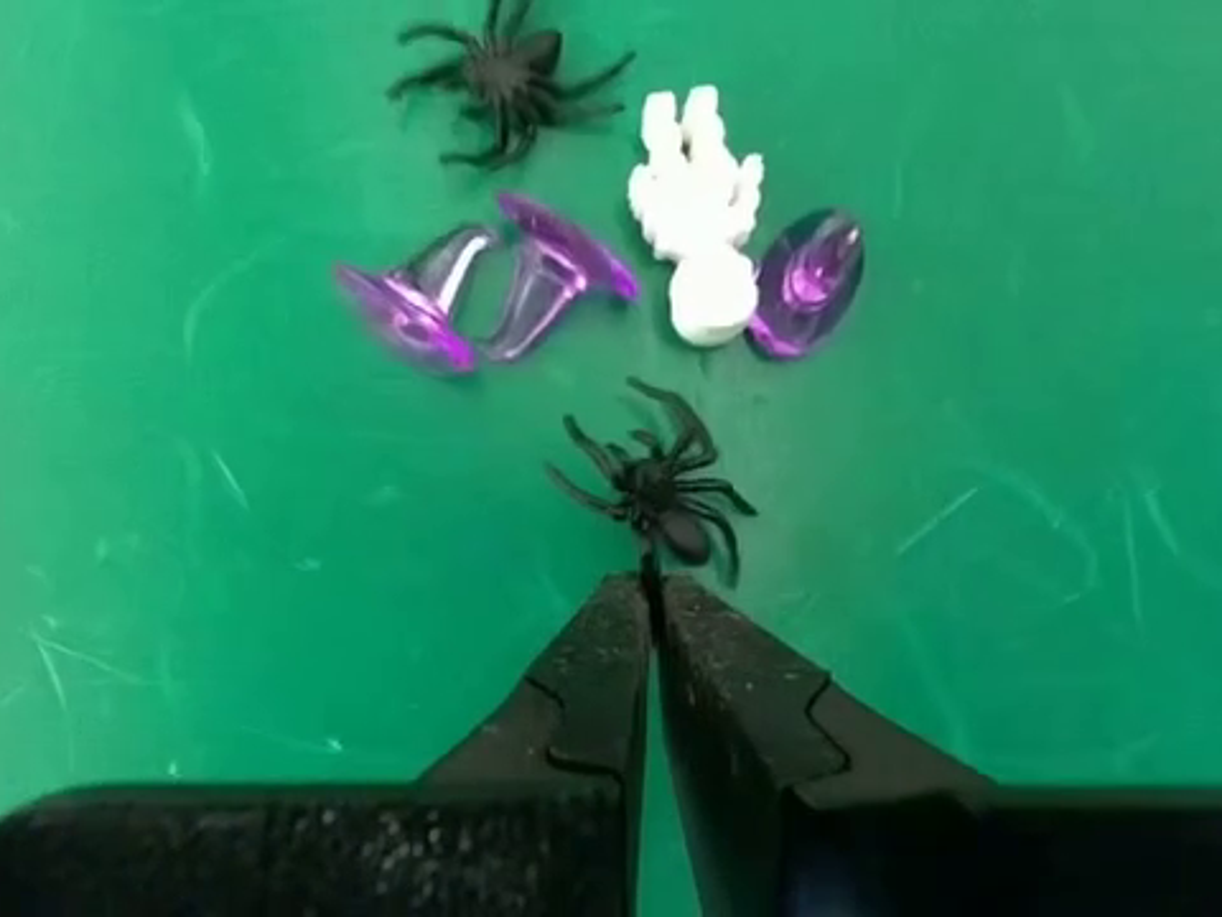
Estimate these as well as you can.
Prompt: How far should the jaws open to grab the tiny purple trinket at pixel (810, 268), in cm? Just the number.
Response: 1.4

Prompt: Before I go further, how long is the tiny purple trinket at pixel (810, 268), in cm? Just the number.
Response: 2.5

